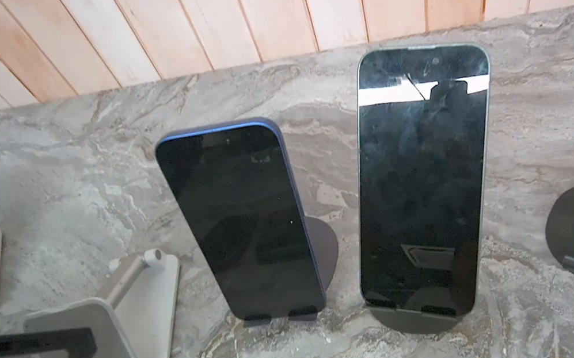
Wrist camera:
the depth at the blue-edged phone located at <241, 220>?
Around 9.5 inches.
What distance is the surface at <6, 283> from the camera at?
Around 17.0 inches.
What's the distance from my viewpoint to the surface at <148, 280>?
Around 14.4 inches.
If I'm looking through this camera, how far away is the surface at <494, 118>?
Around 13.9 inches.
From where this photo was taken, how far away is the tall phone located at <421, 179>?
Around 8.4 inches.
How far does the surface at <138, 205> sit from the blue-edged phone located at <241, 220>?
Around 9.2 inches.
